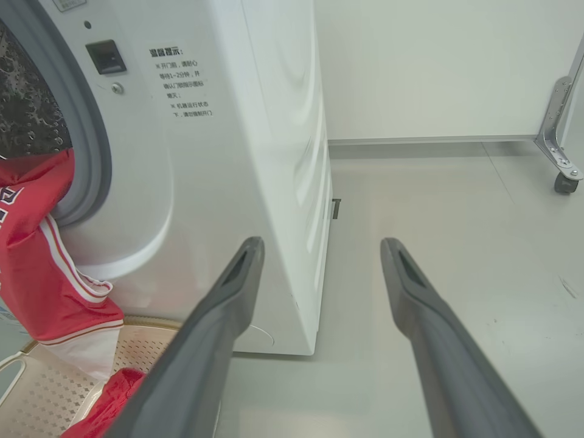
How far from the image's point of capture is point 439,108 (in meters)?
0.758

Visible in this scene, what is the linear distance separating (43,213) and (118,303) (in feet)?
0.529

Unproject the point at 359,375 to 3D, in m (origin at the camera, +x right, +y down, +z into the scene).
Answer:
(0.103, 0.241, 0.457)

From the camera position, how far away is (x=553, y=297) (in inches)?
19.46

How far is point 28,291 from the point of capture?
32.5 cm

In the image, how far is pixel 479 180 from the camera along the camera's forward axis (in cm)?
75.9

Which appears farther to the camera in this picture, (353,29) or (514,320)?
(353,29)

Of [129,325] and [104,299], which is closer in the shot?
[104,299]

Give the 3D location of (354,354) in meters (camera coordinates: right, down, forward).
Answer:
(0.100, 0.221, 0.481)

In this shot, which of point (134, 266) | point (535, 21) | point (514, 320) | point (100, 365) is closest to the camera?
point (134, 266)

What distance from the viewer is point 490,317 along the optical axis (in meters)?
0.490

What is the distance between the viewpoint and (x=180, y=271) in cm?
34.3

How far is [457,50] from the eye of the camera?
654 millimetres

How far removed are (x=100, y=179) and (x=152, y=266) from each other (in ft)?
0.358

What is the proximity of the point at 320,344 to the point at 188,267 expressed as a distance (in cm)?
28.1

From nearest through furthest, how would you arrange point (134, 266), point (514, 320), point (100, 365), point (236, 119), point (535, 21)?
point (236, 119)
point (134, 266)
point (100, 365)
point (514, 320)
point (535, 21)

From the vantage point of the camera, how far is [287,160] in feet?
1.035

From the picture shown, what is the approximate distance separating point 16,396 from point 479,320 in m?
0.691

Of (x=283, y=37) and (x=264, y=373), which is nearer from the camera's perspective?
(x=283, y=37)

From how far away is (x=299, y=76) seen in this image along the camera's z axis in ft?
1.239

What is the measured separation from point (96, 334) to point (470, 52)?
0.883m

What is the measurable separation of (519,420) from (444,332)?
0.065ft

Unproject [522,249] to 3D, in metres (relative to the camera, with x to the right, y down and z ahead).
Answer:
(0.471, 0.062, 0.581)
